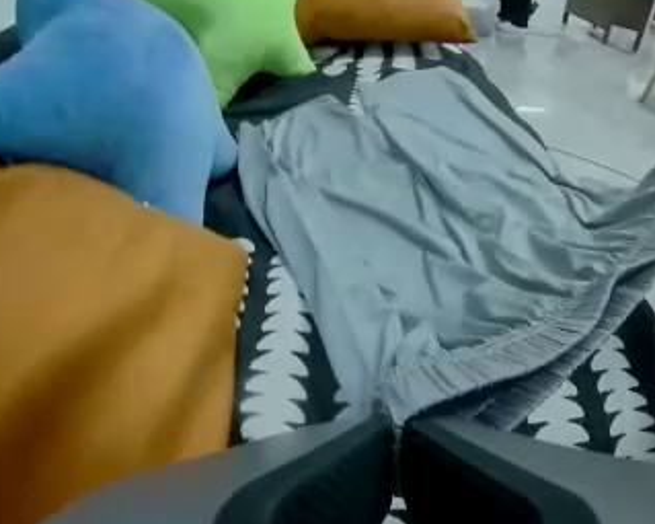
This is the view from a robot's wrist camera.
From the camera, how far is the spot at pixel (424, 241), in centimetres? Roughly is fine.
27

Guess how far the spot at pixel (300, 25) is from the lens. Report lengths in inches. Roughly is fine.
22

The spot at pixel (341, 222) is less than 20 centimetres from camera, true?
no

